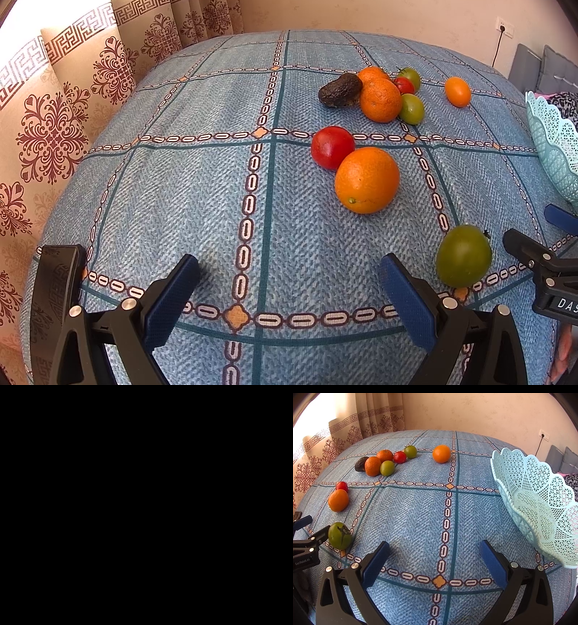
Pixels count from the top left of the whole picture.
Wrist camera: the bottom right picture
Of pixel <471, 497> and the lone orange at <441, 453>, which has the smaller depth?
pixel <471, 497>
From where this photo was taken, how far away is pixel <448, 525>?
about 0.125 metres
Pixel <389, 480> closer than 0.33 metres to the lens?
yes
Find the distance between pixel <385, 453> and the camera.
about 0.187 metres
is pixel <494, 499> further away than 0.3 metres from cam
no
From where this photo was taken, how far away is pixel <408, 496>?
about 0.152 metres
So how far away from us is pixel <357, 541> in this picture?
about 0.111 metres
